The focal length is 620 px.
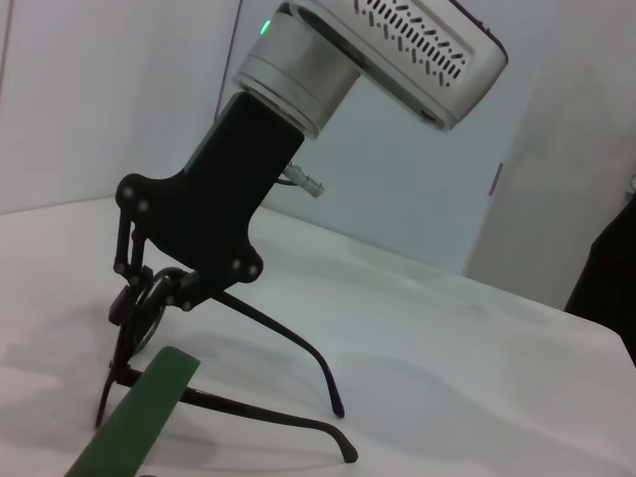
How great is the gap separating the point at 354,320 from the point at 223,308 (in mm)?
124

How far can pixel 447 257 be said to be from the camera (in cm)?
81.8

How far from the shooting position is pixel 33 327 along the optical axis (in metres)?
0.40

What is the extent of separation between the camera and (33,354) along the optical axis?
367mm

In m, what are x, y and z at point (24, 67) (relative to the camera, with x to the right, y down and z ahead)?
(-0.244, -0.142, 0.521)

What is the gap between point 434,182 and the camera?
2.641ft

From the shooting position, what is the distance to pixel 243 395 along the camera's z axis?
0.39 meters

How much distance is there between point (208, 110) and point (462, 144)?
0.34 meters

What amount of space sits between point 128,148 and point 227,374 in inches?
15.23

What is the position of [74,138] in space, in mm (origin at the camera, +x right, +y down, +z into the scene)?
(-239, -98, 613)

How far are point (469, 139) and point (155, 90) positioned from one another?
1.260 feet

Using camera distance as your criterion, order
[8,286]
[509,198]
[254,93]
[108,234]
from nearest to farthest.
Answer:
1. [254,93]
2. [8,286]
3. [108,234]
4. [509,198]

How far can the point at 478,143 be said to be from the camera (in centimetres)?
78.2

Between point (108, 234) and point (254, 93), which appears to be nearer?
point (254, 93)

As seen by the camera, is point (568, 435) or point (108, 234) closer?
point (568, 435)

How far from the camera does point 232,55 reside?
849 millimetres

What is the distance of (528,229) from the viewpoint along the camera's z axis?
1.87 metres

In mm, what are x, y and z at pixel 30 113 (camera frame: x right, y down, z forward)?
(-251, -109, 547)

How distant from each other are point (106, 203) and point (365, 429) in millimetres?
421

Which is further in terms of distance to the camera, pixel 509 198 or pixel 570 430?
pixel 509 198

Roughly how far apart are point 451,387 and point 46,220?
0.39 metres

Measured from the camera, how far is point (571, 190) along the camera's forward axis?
1854mm

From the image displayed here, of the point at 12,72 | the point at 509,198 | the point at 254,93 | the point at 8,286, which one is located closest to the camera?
the point at 254,93
